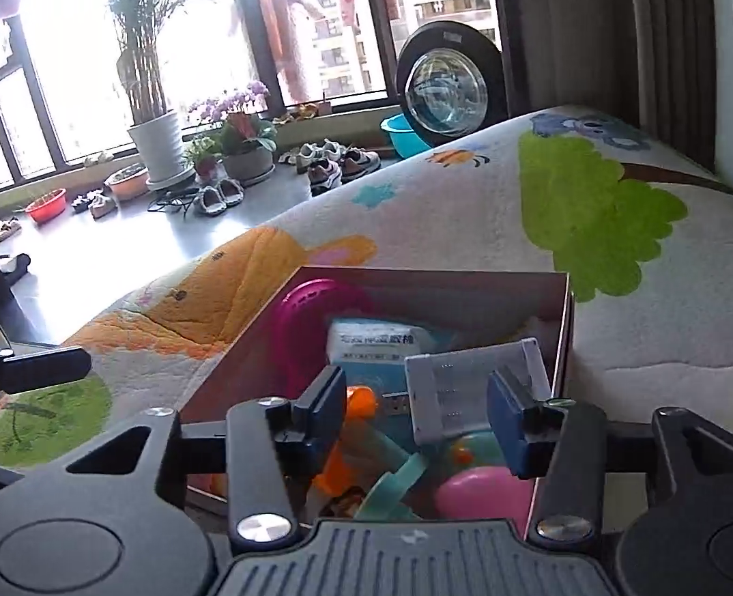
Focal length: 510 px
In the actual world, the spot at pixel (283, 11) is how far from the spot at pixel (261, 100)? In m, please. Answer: Looks like 0.5 metres.
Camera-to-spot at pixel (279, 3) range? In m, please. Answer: 2.4 metres.
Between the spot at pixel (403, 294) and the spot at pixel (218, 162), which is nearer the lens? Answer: The spot at pixel (403, 294) is closer to the camera.
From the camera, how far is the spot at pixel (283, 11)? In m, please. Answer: It's about 2.4 metres away.
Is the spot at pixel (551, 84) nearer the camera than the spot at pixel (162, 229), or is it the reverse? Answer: The closer one is the spot at pixel (551, 84).
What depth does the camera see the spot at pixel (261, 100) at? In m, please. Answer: Approximately 2.6 metres.
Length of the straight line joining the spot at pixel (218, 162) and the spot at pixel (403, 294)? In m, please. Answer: That's roughly 2.4 metres.
